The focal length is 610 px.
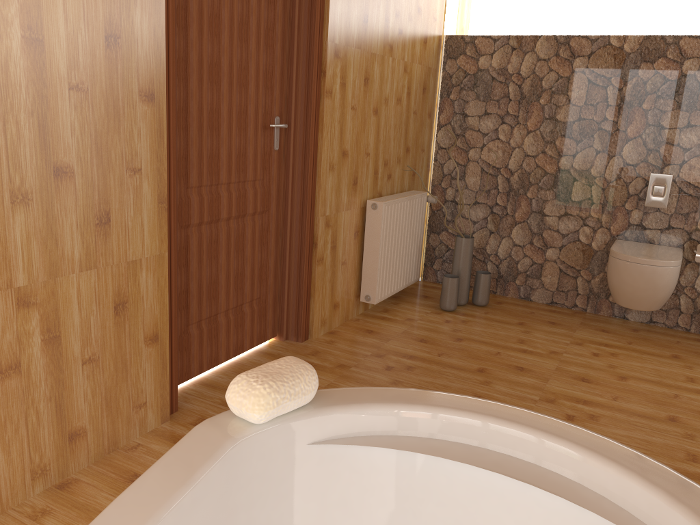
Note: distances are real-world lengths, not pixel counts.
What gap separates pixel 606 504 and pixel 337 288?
98.0 inches

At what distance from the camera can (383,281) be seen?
3571mm

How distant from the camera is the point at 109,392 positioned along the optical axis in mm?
2017

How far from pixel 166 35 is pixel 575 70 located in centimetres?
265

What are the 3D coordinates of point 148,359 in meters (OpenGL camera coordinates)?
(-0.72, -0.35, -2.15)

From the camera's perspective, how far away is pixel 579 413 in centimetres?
256

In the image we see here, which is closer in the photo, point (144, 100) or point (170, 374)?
point (144, 100)

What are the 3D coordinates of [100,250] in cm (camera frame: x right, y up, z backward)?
(-78, 4, -189)

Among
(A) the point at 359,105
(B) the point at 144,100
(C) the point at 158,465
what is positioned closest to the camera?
(C) the point at 158,465

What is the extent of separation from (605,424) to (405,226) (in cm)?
168

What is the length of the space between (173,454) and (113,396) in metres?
1.27

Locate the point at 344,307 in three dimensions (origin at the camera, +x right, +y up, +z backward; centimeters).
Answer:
(-3, -25, -345)

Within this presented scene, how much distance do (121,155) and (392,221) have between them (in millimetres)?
1895

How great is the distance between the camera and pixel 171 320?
89.0 inches

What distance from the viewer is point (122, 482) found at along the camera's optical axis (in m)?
1.91

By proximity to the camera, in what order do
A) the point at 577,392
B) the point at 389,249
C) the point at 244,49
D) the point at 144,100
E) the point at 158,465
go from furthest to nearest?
the point at 389,249 → the point at 577,392 → the point at 244,49 → the point at 144,100 → the point at 158,465

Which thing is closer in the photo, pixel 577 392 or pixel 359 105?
pixel 577 392

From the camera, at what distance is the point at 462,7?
156 inches

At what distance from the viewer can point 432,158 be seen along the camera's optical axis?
425 centimetres

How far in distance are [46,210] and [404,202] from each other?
89.7 inches

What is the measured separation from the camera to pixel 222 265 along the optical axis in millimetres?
2677

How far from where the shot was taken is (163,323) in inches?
86.2

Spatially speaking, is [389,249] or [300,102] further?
[389,249]
